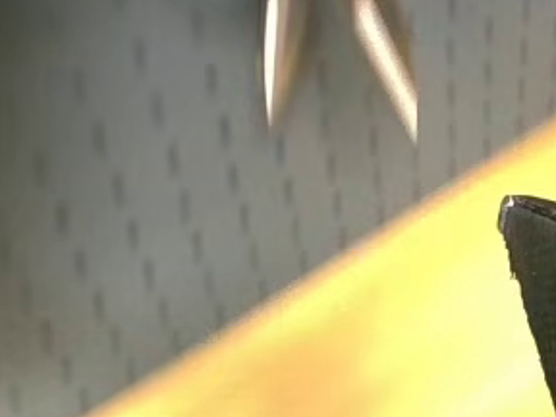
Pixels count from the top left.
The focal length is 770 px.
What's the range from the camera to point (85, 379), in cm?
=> 35.0 cm
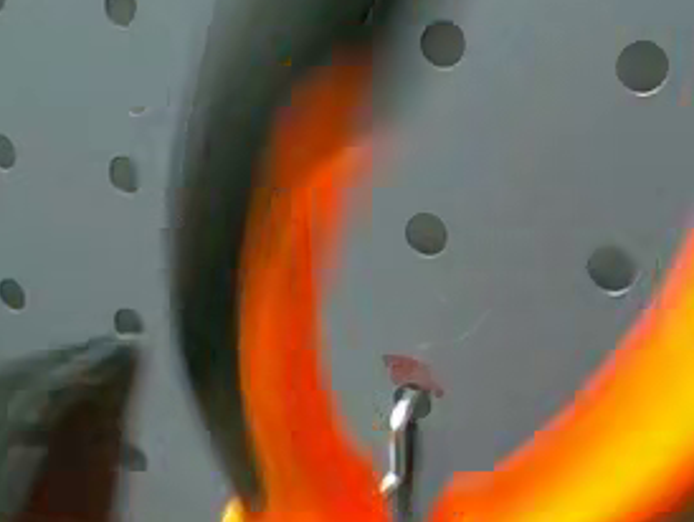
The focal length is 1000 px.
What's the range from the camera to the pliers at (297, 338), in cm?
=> 8.5 cm
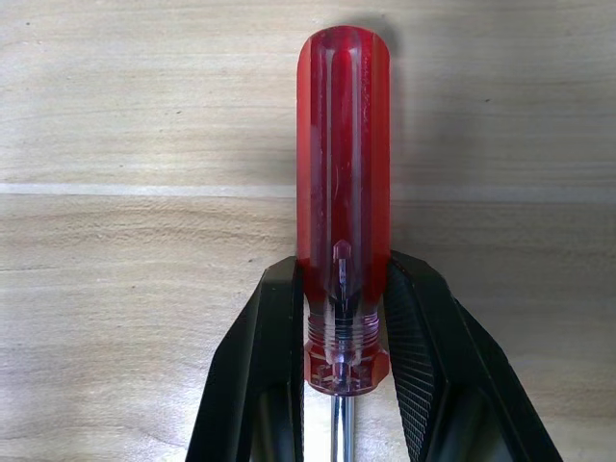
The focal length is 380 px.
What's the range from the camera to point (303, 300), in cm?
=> 8.6 cm
